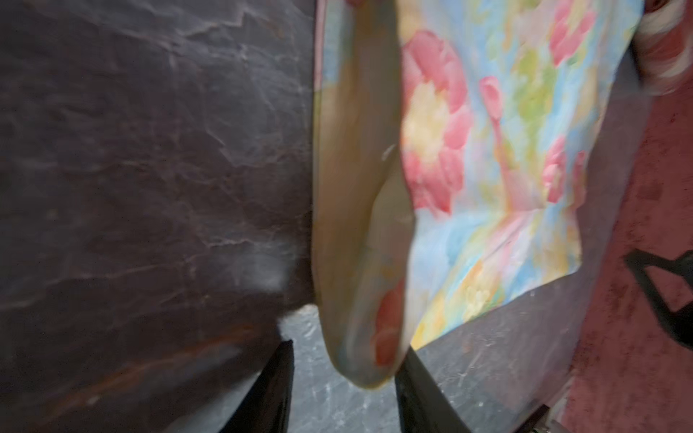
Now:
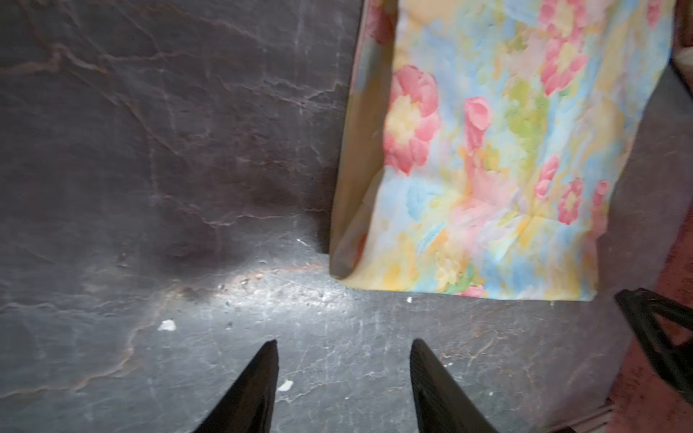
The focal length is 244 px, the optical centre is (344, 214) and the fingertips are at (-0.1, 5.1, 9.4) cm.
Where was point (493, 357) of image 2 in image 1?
[482, 367]
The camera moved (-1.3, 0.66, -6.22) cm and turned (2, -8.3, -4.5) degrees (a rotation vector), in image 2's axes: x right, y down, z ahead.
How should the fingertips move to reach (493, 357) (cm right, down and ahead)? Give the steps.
Match in image 1: (482, 367)
Lens distortion: small
With the camera's turn undone = (482, 367) rotated by (-2, 8.3, 4.5) degrees = (523, 408)
Shift in y = 408 - 357 = 51 px
Pixels from centre = 408 - 214 = 194 px
Depth = (focal length × move down - pixels from centre × move ahead) / shift = (244 × 0.66 - 194 × (-6.22)) / 51 = (161.04 - (-1206.68)) / 51 = 1367.72 / 51 = 26.8 cm
Right of the camera ≈ 16.4 cm
Down from the camera ≈ 14.6 cm
Offset = (right, down, depth) - fingertips = (16.4, 14.6, 26.8) - (-0.1, 5.1, 9.4) = (16.5, 9.5, 17.4) cm
Between the fingers? no
